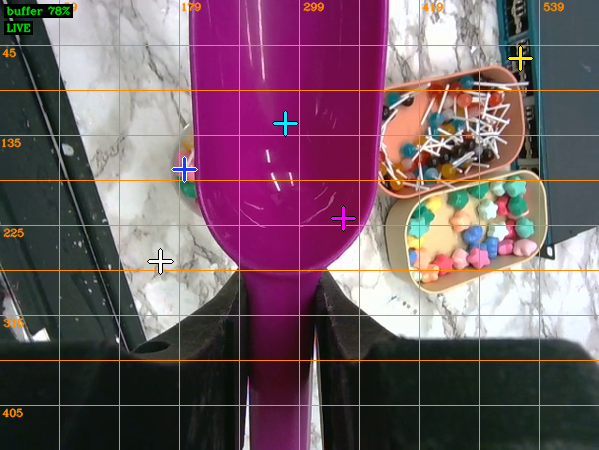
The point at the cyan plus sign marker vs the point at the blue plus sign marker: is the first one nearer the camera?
Yep.
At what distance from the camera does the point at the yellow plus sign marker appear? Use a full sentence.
The point at the yellow plus sign marker has a depth from the camera of 394 millimetres.
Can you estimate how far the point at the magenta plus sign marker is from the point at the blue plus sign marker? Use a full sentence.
Measured point to point, the point at the blue plus sign marker and the point at the magenta plus sign marker are 196 millimetres apart.
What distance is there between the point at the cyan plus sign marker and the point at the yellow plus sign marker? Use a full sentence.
The Euclidean distance from the point at the cyan plus sign marker to the point at the yellow plus sign marker measures 385 millimetres.
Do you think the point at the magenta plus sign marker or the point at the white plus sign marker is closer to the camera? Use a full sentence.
Looking at the point at the magenta plus sign marker and the point at the white plus sign marker, the camera sits closer to the point at the magenta plus sign marker.
